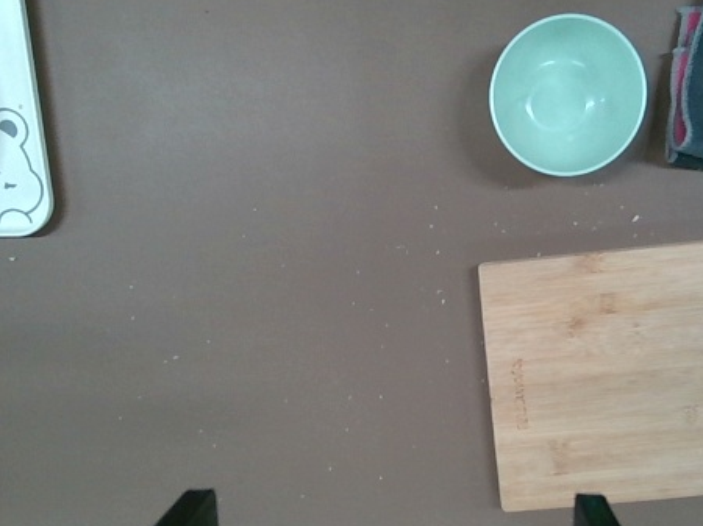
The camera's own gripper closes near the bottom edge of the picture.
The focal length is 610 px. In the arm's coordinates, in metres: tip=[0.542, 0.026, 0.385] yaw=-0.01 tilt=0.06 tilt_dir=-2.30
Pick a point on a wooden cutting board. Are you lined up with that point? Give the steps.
Wooden cutting board: pixel (616, 359)
Spot straight below the gripper: (442, 284)
Offset right in the image ≈ 0.155 m
Offset up in the image ≈ -0.067 m
Image right, in the arm's axes = (cos(yaw), sin(yaw)) = (cos(-0.01), sin(-0.01)) = (1.000, -0.010)
Image up, in the arm's axes = (-sin(yaw), cos(yaw)) = (0.010, 1.000)
Move = offset right × image right + offset up × image up = 0.155 × (1.000, -0.010) + (-0.067) × (0.010, 1.000) = (0.154, -0.069) m
Goal = tip + move = (0.542, 0.026) + (0.154, -0.069) = (0.696, -0.043) m
Distance to move = √(0.154² + (-0.069)²) = 0.169 m
Lined up (within 0.02 m)? 0.169 ≥ 0.02, so no
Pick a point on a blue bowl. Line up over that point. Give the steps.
Blue bowl: pixel (567, 86)
Spot straight below the gripper: (442, 284)
Offset right in the image ≈ 0.105 m
Offset up in the image ≈ 0.167 m
Image right, in the arm's axes = (cos(yaw), sin(yaw)) = (cos(-0.01), sin(-0.01)) = (1.000, -0.010)
Image up, in the arm's axes = (-sin(yaw), cos(yaw)) = (0.010, 1.000)
Move = offset right × image right + offset up × image up = 0.105 × (1.000, -0.010) + 0.167 × (0.010, 1.000) = (0.107, 0.166) m
Goal = tip + move = (0.542, 0.026) + (0.107, 0.166) = (0.649, 0.192) m
Distance to move = √(0.107² + 0.166²) = 0.197 m
Lined up before the move (within 0.02 m)? 0.197 ≥ 0.02, so no
